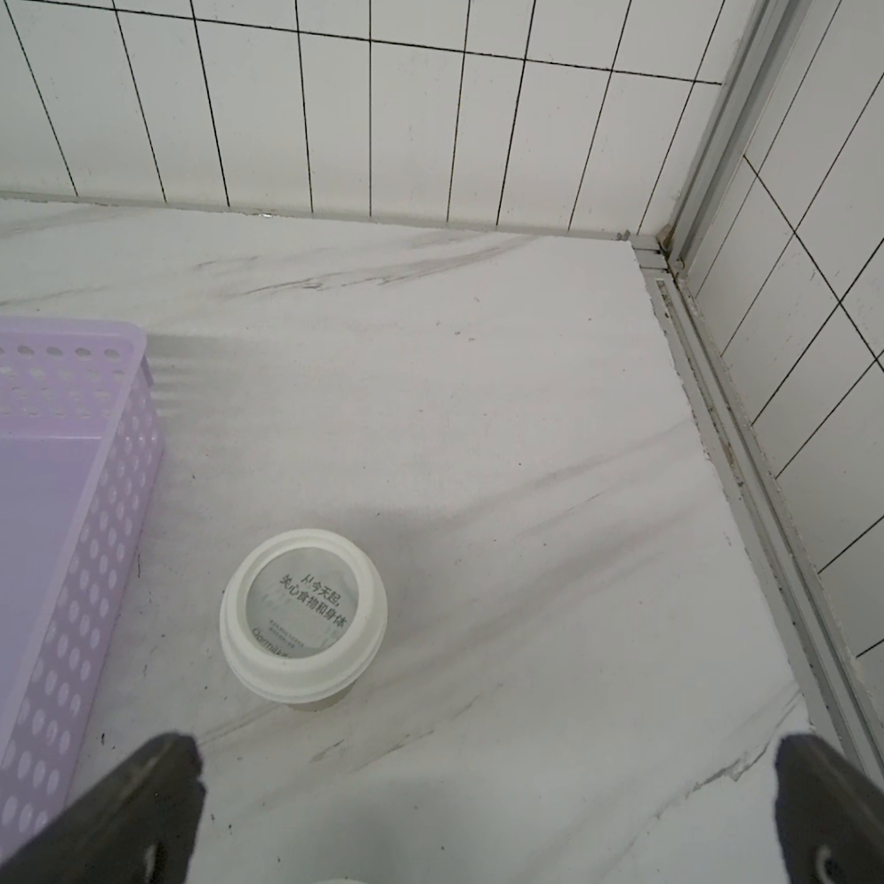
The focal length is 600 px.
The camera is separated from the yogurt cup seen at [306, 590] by 277 millimetres.
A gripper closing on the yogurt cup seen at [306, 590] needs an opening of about 70 millimetres.
